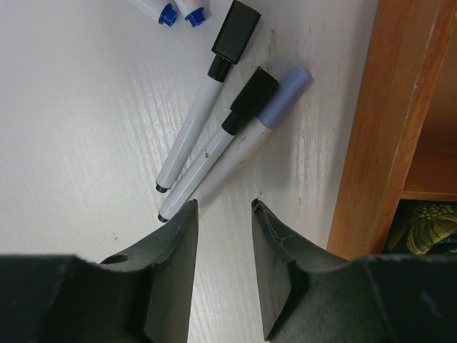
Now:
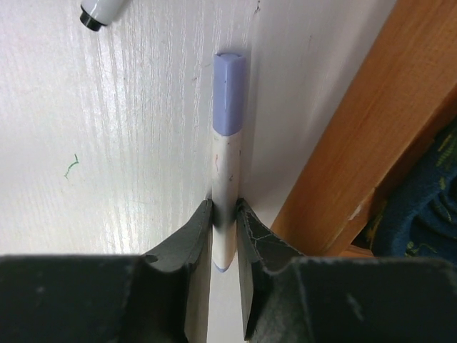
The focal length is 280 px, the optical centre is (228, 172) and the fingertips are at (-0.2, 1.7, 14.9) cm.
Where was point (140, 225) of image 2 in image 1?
[216, 328]
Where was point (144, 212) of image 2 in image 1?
[218, 318]
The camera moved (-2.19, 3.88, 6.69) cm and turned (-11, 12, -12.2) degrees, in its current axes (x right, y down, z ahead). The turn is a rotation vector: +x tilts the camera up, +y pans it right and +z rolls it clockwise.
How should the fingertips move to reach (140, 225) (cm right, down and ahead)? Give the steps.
In image 1: (216, 328)
Lens distortion: small
Corrected for the turn = (216, 328) rotated by (11, -12, 12.2) degrees = (133, 257)
Parallax in y = 257 - 225 = 32 px
Pixels from centre = 257 - 172 = 85 px
Depth = (focal length · move down - pixels from centre · move ahead) / parallax = (280 · 3.88 - 85 · 6.69) / 32 = (1086.4 - 568.65) / 32 = 517.75 / 32 = 16.2 cm
Right of the camera = (x - centre x) · depth / focal length = (140 - 228) · 16.2 / 280 = -5.1 cm
Down from the camera = (y - centre y) · depth / focal length = (225 - 172) · 16.2 / 280 = 3.1 cm
From the fingertips = (right, down, depth) - fingertips = (-5.1, 3.1, 16.2) - (-0.2, 1.7, 14.9) = (-4.9, 1.4, 1.3) cm
Would the fingertips close on that exact spot? no
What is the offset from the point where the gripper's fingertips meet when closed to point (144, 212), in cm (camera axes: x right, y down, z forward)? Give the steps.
In image 1: (218, 318)
Lens distortion: small
Corrected for the turn = (218, 318) rotated by (11, -12, 12.2) degrees = (137, 248)
Parallax in y = 248 - 212 = 36 px
Pixels from centre = 248 - 172 = 76 px
Depth = (focal length · move down - pixels from centre · move ahead) / parallax = (280 · 3.88 - 76 · 6.69) / 36 = (1086.4 - 508.44) / 36 = 577.96 / 36 = 16.1 cm
Right of the camera = (x - centre x) · depth / focal length = (144 - 228) · 16.1 / 280 = -4.8 cm
Down from the camera = (y - centre y) · depth / focal length = (212 - 172) · 16.1 / 280 = 2.3 cm
From the fingertips = (right, down, depth) - fingertips = (-4.8, 2.3, 16.1) - (-0.2, 1.7, 14.9) = (-4.6, 0.6, 1.2) cm
Would the fingertips close on that exact spot? maybe
